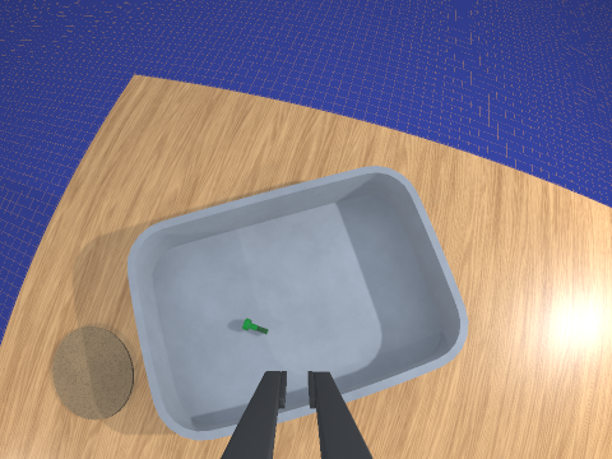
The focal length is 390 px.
- What's the distance to the bin @ x=298, y=281 from the camera position in cm?
- I'd estimate 37.4 cm.
- Which is nearer in depth, the spot at pixel x=427, y=64 or the spot at pixel x=29, y=418?
- The closer one is the spot at pixel x=29, y=418.
- Depth estimate for the spot at pixel x=384, y=1, please. I need it in cm.
- Its depth is about 157.5 cm.
- The coaster @ x=93, y=372 from the bolt @ x=254, y=327, distance in cm?
- Roughly 17.4 cm.
- How far away from the viewer does the coaster @ x=93, y=372 sit in cm?
- Approximately 32.9 cm.
- Which is farther away in this picture, the bolt @ x=254, y=327 or the spot at pixel x=592, y=49?
- It would be the spot at pixel x=592, y=49.
- Estimate how far the spot at pixel x=29, y=418 lies from the bin @ x=298, y=281 in the physical scene. I need it in cm.
- Roughly 33.5 cm.
